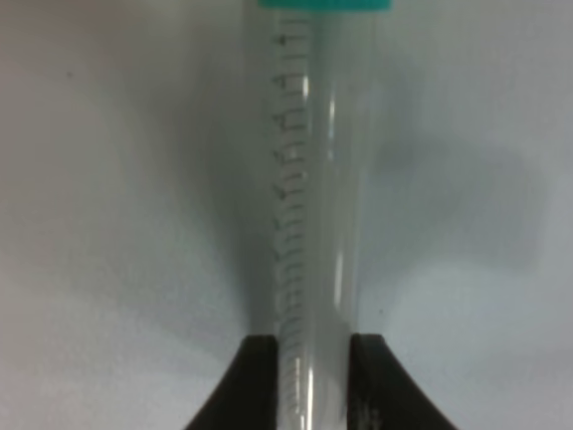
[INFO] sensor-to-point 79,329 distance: 131 mm
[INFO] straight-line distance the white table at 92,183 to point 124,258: 17 mm
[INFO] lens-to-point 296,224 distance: 118 mm
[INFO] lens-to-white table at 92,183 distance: 121 mm
